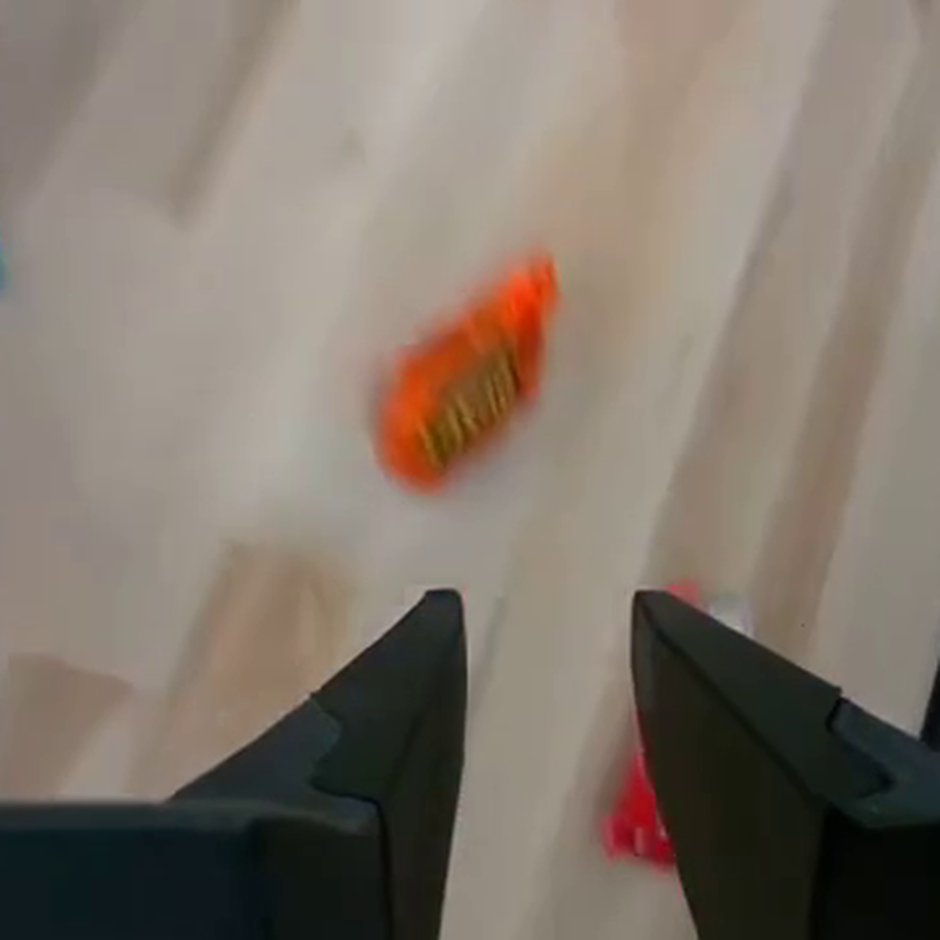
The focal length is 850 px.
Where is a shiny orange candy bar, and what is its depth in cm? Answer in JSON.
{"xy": [471, 377], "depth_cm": 24.9}
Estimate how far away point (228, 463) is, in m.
0.250
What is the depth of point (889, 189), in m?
0.339
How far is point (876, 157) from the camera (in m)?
0.337
